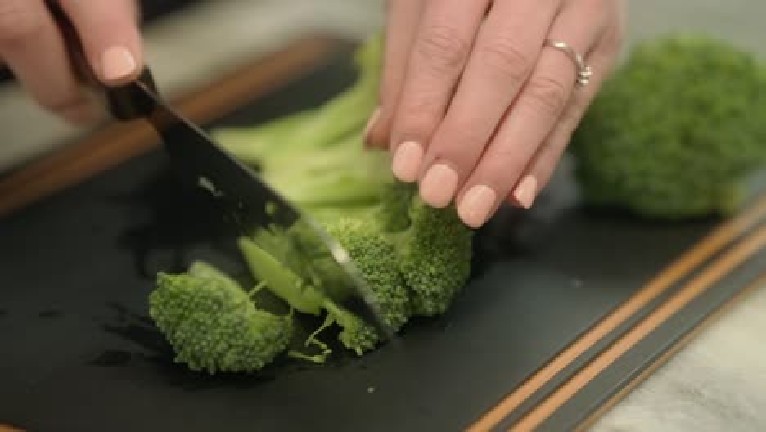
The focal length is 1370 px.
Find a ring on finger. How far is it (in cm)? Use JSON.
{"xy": [575, 58], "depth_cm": 43.7}
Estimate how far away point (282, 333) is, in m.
0.428
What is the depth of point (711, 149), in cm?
50.0
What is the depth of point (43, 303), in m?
0.467
